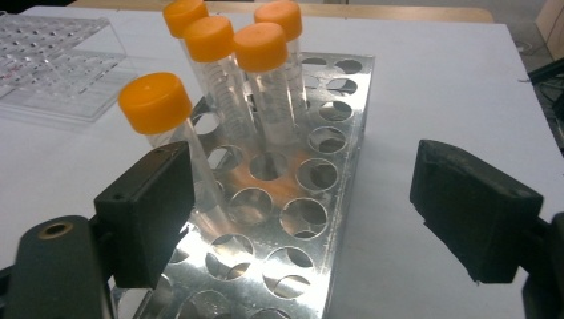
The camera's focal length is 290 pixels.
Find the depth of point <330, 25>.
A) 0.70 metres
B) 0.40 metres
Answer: B) 0.40 metres
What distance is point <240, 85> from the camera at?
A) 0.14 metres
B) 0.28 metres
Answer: A) 0.14 metres
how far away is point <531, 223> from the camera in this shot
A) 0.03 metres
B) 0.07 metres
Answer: B) 0.07 metres
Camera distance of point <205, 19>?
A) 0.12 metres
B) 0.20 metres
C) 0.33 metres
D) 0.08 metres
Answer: A) 0.12 metres
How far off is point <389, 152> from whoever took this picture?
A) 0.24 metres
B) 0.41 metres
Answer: A) 0.24 metres
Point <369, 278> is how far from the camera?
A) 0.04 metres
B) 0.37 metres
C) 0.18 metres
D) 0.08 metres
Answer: C) 0.18 metres
